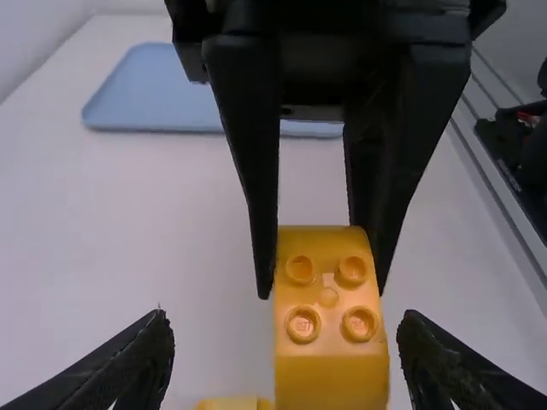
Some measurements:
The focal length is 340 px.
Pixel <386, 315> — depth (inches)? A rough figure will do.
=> 12
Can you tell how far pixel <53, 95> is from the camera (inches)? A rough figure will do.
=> 20
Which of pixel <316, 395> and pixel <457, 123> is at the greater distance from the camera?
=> pixel <457, 123>
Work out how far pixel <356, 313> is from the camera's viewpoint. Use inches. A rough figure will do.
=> 4
